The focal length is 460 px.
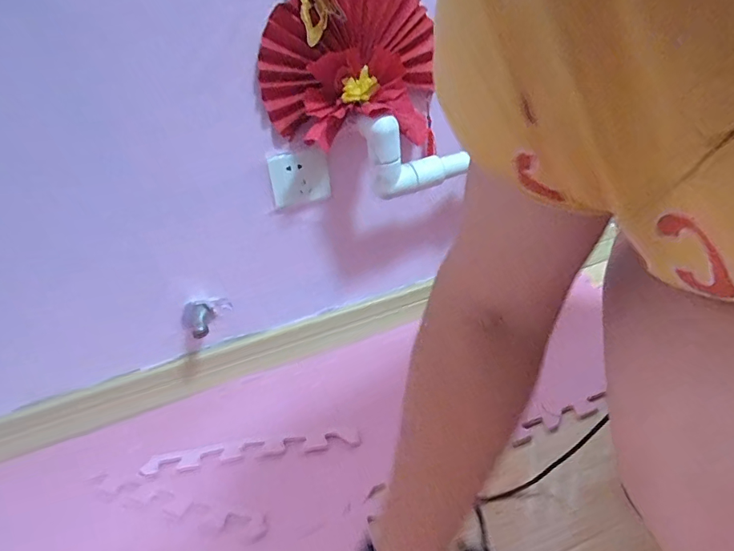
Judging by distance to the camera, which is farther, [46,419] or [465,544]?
[46,419]

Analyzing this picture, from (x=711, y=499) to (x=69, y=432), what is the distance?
0.802 metres

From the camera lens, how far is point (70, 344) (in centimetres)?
71.4

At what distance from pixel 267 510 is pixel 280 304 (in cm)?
31.3

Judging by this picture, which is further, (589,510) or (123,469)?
(123,469)

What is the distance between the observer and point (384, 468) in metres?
0.570

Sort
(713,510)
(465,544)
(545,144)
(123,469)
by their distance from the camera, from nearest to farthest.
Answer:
(545,144) < (713,510) < (465,544) < (123,469)

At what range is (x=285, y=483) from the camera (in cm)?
56.9

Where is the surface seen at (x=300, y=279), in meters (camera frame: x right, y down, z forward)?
(-0.109, 0.006, 0.743)

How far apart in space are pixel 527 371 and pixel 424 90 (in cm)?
45.4

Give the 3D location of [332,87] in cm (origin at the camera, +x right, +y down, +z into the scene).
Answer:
(-4.5, -24.2, 58.6)

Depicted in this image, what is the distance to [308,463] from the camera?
0.591 m

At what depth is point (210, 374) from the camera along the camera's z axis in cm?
74.7

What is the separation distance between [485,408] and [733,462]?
0.156m

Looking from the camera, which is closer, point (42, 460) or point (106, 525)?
point (106, 525)

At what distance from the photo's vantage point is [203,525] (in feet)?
1.761

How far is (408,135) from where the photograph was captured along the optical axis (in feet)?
2.138

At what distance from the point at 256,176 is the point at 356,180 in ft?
0.501

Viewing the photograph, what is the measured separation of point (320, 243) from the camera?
0.728m

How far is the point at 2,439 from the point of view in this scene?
679 millimetres

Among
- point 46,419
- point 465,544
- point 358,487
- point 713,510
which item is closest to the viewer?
point 713,510

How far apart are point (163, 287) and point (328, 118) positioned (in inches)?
14.01

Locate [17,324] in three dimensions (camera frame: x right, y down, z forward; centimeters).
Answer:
(-50.4, 7.1, 65.7)
